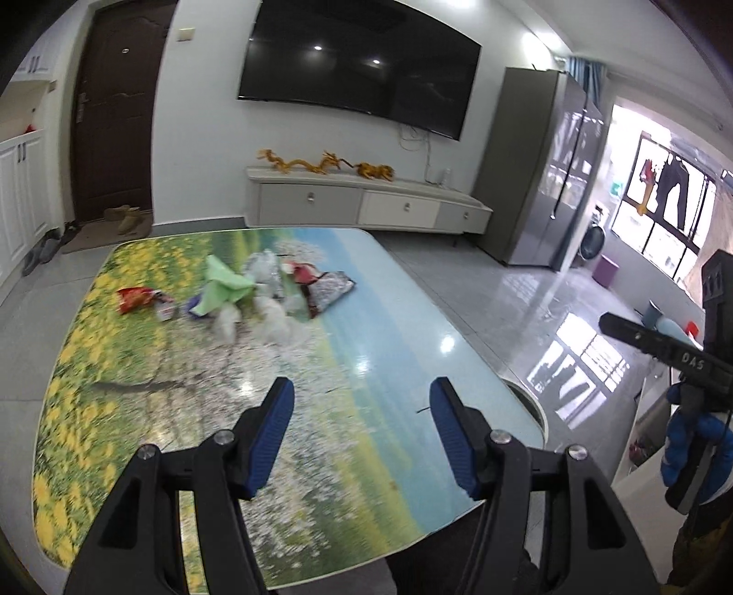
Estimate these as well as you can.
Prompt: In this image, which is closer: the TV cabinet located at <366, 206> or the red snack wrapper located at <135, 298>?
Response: the red snack wrapper

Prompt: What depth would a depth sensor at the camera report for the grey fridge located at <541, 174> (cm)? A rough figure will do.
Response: 157cm

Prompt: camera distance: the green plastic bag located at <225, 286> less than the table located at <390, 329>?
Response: yes

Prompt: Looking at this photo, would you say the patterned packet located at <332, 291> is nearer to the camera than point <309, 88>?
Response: yes

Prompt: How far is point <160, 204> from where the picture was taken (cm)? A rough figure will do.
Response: 127cm

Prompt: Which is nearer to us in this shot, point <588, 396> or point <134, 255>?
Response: point <134, 255>

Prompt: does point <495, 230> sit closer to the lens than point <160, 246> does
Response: no

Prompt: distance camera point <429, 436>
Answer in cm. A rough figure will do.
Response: 26cm

